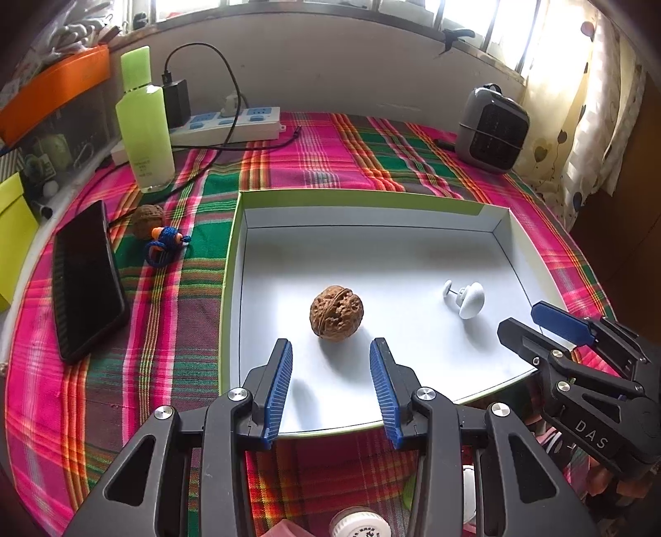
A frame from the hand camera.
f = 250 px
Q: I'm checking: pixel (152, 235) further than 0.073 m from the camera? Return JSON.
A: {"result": true}
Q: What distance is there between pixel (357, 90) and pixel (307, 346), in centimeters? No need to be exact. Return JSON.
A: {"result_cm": 49}
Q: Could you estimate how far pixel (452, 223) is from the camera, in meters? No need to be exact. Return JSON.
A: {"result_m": 0.21}
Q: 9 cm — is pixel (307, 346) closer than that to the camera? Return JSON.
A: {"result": false}
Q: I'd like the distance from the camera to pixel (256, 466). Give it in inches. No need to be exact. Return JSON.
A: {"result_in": 4}
